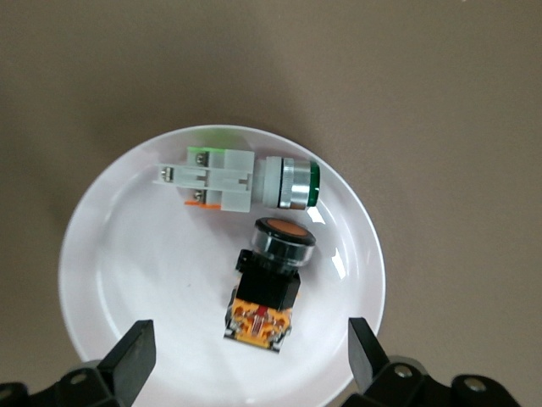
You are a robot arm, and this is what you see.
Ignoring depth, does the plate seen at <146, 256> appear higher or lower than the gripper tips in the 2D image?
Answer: higher
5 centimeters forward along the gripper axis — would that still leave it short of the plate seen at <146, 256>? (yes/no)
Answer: no
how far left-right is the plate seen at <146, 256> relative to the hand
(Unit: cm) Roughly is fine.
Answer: left 7 centimeters
